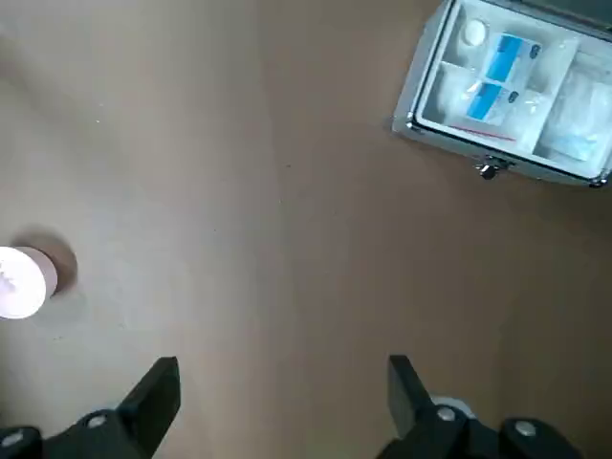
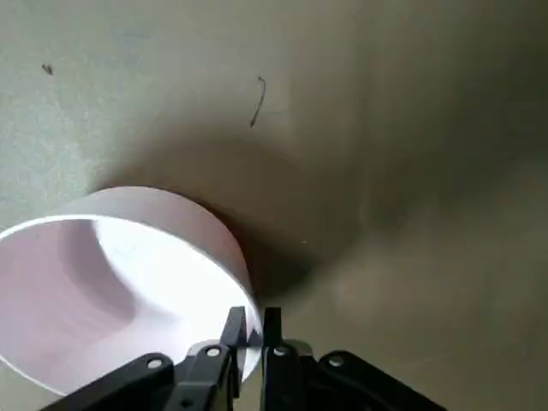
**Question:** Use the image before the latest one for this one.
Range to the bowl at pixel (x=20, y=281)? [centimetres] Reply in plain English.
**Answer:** Estimated at 61.3 cm.

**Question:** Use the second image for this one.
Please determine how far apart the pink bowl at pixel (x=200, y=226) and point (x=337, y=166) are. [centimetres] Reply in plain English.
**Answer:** Somewhere around 6.7 cm.

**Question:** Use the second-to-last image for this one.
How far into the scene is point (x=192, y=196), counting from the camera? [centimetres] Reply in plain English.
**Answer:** It's 58.7 cm away.

